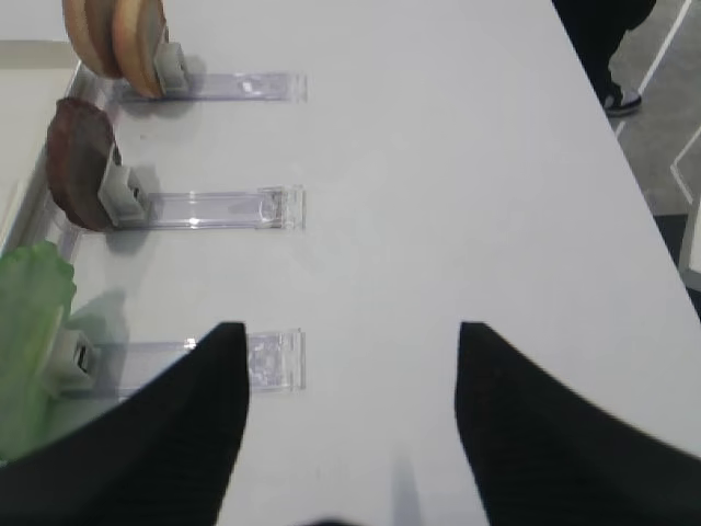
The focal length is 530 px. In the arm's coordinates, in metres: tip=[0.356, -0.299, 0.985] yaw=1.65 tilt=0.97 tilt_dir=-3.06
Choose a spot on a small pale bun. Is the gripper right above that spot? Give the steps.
Small pale bun: pixel (85, 16)
Spot straight below the gripper: (351, 504)
Gap right in the picture ~ -0.198 m
Gap up in the picture ~ 0.317 m
Picture right, in the arm's axes = (cos(yaw), sin(yaw)) = (cos(1.65), sin(1.65)) = (-0.079, 0.997)
Picture up, in the arm's axes = (-sin(yaw), cos(yaw)) = (-0.997, -0.079)
Move = gap right * picture right + gap up * picture up = -0.198 * (-0.079, 0.997) + 0.317 * (-0.997, -0.079) = (-0.300, -0.222) m
Target = tip + move = (0.356, -0.299) + (-0.300, -0.222) = (0.056, -0.521) m
Length of the move = sqrt((-0.300)**2 + (-0.222)**2) = 0.373 m
Lined up (within 0.02 m)? 0.373 >= 0.02, so no
